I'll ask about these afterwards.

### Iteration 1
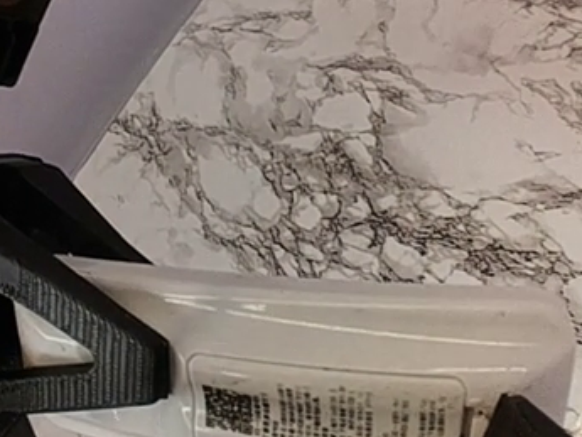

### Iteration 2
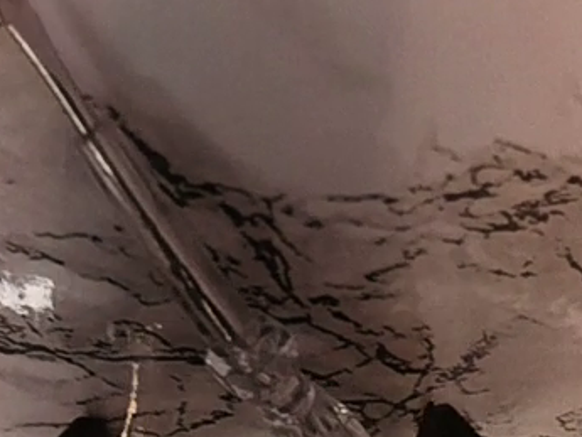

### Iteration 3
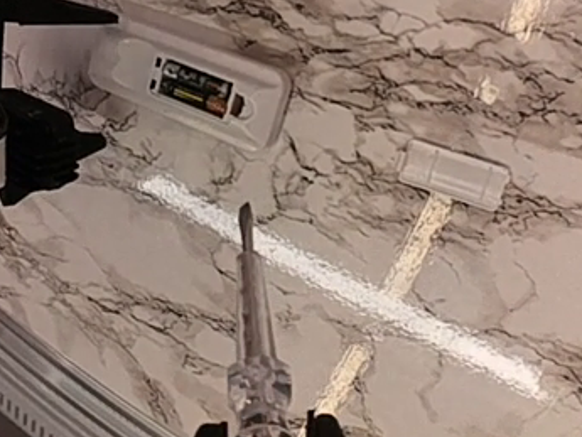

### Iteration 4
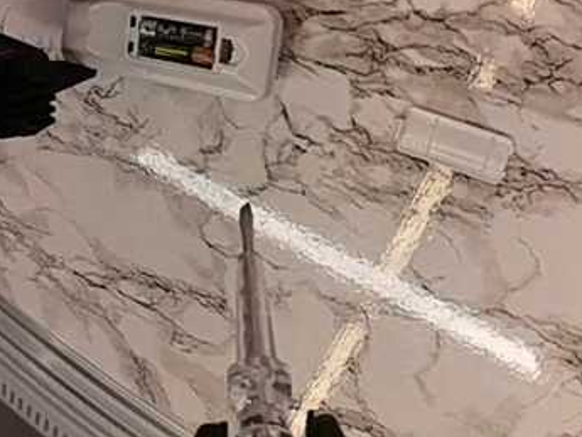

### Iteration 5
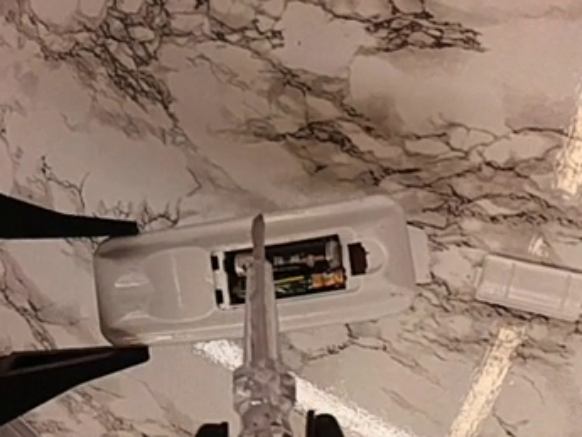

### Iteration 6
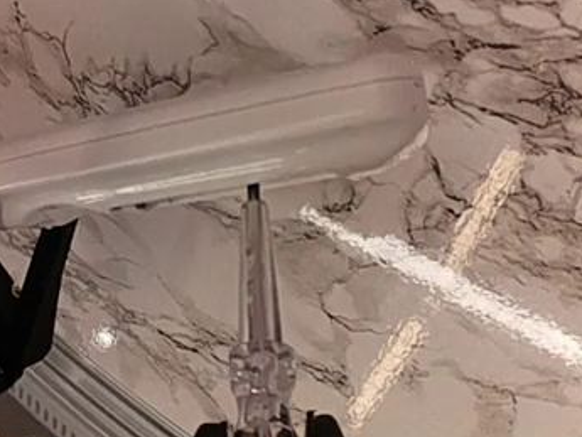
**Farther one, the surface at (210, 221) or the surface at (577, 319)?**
the surface at (210, 221)

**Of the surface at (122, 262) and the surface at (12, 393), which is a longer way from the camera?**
the surface at (12, 393)

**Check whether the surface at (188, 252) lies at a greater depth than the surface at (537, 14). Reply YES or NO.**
YES

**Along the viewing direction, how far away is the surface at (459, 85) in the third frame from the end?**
27.2 cm

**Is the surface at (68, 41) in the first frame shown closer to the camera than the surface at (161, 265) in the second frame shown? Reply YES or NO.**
NO

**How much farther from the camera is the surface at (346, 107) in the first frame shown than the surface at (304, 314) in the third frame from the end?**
15.9 cm

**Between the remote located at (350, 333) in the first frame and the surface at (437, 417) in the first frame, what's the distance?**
2.4 cm

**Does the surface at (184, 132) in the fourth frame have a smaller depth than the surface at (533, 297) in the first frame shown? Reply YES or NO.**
NO

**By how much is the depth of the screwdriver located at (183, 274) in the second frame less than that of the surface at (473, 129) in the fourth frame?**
19.3 cm

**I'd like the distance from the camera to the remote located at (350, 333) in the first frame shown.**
11.1 cm

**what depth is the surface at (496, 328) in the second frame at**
9.6 cm

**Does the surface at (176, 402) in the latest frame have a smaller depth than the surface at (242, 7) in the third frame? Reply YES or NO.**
NO

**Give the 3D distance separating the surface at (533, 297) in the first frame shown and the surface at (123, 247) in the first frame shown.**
10.2 cm

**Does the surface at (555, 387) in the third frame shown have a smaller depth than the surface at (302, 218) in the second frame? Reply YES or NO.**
NO

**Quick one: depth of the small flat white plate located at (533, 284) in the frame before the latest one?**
27.9 cm

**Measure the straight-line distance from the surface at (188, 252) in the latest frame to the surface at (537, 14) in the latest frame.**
21.8 cm

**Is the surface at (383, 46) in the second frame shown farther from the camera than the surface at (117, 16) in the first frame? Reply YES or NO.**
NO

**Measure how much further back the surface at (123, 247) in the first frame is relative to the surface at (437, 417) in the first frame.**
4.5 cm

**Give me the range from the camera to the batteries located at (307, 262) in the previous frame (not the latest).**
22.4 cm

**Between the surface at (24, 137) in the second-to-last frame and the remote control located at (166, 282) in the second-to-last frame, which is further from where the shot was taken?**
the surface at (24, 137) in the second-to-last frame

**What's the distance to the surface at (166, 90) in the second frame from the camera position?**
7.1 cm

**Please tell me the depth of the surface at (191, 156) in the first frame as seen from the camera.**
56.6 cm

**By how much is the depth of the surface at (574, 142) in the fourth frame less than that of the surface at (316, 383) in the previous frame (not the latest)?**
7.3 cm

